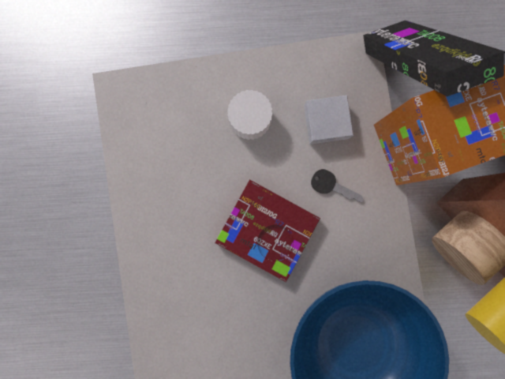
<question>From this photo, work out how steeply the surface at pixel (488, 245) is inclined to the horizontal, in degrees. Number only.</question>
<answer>7</answer>
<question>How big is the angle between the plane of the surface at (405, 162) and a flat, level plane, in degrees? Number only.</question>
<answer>90</answer>
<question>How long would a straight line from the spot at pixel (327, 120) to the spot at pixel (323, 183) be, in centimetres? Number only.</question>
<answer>5.5</answer>
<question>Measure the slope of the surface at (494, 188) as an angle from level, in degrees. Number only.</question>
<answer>90</answer>
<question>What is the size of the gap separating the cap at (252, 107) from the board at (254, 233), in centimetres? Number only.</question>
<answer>3.6</answer>
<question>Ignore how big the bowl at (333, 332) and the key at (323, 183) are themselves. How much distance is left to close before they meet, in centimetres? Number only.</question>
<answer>7.1</answer>
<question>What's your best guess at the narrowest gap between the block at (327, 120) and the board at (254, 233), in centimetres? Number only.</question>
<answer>5.4</answer>
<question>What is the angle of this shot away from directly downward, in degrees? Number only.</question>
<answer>3</answer>
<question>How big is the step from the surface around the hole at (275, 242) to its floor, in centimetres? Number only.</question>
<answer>0.3</answer>
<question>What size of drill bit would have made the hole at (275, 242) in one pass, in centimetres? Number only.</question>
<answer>3.1</answer>
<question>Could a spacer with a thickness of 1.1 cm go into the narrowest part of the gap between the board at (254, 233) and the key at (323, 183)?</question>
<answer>yes</answer>
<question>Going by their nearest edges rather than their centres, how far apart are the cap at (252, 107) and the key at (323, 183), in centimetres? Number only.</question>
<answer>5.7</answer>
